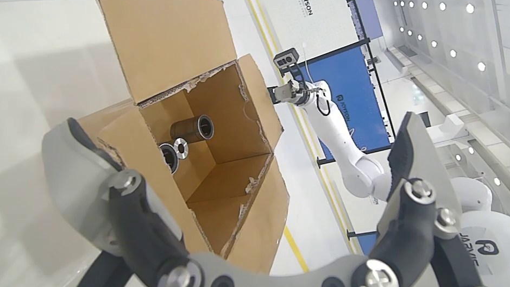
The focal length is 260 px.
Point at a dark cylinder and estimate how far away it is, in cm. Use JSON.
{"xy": [192, 130], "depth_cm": 50.8}
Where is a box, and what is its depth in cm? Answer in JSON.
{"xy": [226, 195], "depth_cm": 49.0}
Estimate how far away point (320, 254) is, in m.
3.015
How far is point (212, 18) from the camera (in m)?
0.452
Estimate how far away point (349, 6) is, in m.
2.921
